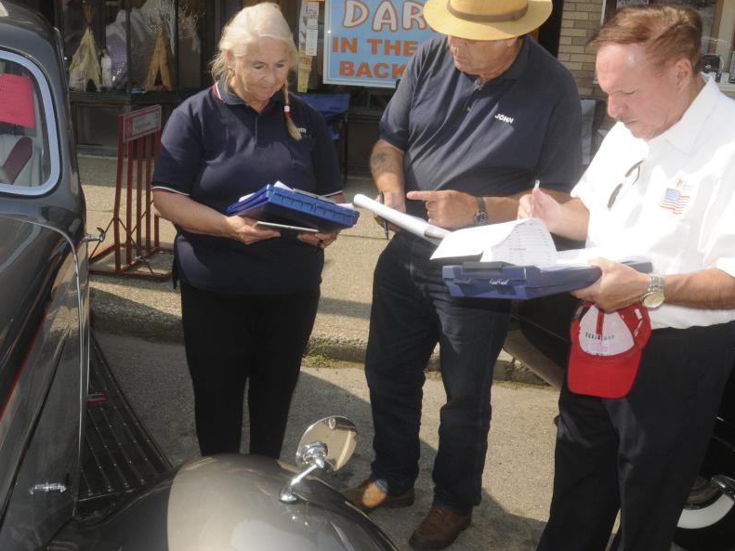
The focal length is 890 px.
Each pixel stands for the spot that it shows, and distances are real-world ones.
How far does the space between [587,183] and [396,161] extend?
2.57 ft

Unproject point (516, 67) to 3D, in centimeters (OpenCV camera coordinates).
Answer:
(49, -69, 299)

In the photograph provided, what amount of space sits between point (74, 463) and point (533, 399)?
9.71 ft

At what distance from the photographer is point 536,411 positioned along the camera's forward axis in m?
4.68

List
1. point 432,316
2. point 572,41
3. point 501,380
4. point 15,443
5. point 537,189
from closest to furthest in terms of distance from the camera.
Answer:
1. point 15,443
2. point 537,189
3. point 432,316
4. point 501,380
5. point 572,41

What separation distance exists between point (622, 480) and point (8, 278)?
176 centimetres

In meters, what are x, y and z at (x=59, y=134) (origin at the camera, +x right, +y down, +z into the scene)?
(-1.02, -0.47, 2.86)

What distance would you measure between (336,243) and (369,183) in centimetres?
200

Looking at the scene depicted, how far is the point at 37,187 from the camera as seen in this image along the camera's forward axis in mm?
2707

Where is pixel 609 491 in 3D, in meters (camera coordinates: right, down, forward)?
(0.74, 0.66, 2.77)

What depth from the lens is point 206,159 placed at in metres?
2.86

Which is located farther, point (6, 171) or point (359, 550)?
point (6, 171)

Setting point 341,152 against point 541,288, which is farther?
point 341,152

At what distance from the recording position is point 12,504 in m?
1.83

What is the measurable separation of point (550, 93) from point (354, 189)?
560 centimetres

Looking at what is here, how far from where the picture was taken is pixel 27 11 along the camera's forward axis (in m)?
3.41

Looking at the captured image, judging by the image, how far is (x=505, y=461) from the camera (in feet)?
13.5

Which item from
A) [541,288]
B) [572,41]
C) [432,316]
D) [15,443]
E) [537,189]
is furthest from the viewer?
[572,41]

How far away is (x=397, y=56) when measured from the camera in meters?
8.30

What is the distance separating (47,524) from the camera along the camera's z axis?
211 cm

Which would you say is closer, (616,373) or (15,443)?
(15,443)

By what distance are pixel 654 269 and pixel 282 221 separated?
3.50ft

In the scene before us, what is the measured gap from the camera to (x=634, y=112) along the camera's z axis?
2323 mm
